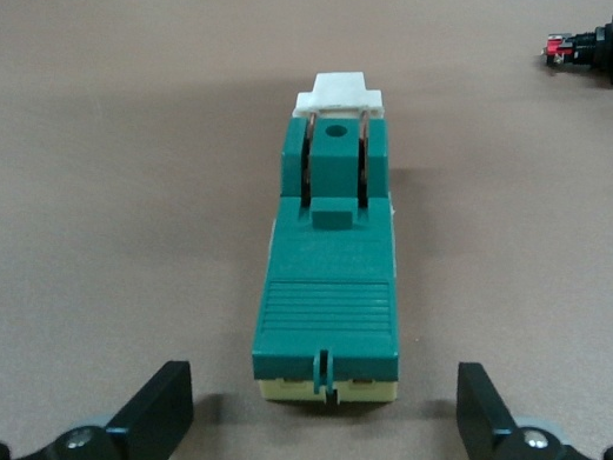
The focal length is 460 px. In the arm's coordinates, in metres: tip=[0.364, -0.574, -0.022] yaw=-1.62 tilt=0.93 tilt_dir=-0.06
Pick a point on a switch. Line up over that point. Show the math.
Switch: at (330, 284)
Spot straight below the gripper: (325, 390)
Offset right in the picture ≈ 0.002 m
Offset up in the picture ≈ 0.016 m
Picture right, in the arm's axes = (cos(yaw), sin(yaw)) = (cos(-1.62), sin(-1.62)) = (-0.049, -0.999)
Picture up, in the arm's axes = (-sin(yaw), cos(yaw)) = (0.999, -0.049)
Move = offset right × picture right + offset up × picture up = 0.002 × (-0.049, -0.999) + 0.016 × (0.999, -0.049) = (0.016, -0.003) m
New position = tip + move = (0.364, -0.574) + (0.016, -0.003) = (0.380, -0.577) m
Distance to move = √(0.016² + (-0.003)²) = 0.016 m
Lined up already (within 0.02 m)? 0.016 < 0.02, so yes
